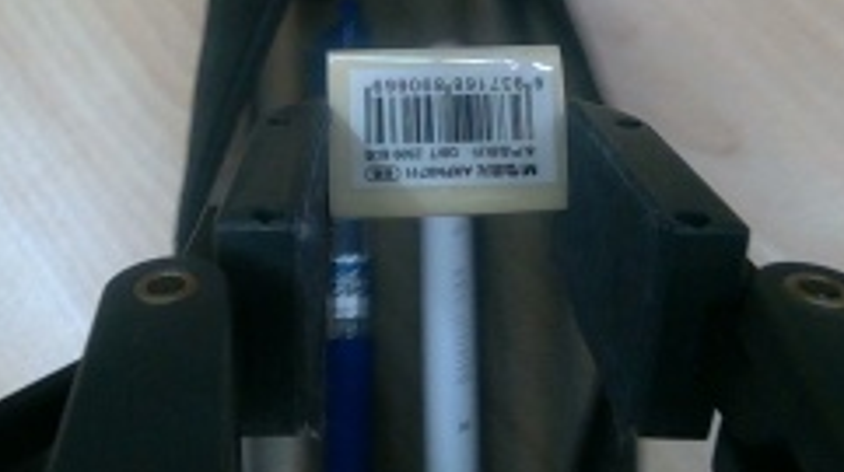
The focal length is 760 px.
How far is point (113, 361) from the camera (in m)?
0.060
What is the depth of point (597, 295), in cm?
8.6
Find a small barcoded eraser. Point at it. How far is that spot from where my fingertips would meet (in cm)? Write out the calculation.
Where the fingertips would meet: at (430, 176), depth ≈ 11.2 cm
Small barcoded eraser: at (446, 113), depth ≈ 9.7 cm
Forward = object depth - fingertip depth = 9.7 - 11.2 = -1.5 cm
Right of the fingertips ≈ 0.1 cm
Down from the fingertips ≈ -0.9 cm
Straight-line distance = √(forward² + right² + down²) = √((-1.5)² + 0.1² + (-0.9)²) = 1.8 cm
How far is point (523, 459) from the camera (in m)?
0.192
